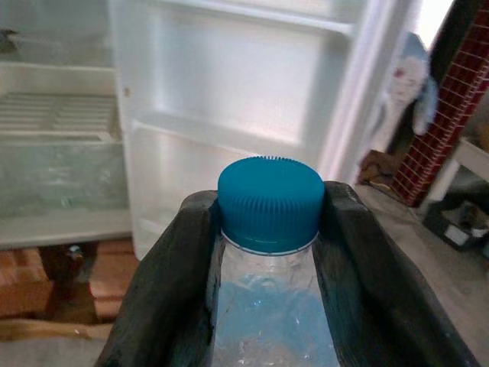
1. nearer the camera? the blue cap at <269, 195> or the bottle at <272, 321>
The blue cap.
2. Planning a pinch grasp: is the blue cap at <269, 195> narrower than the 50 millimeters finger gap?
Yes.
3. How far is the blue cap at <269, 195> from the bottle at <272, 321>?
Approximately 46 millimeters.
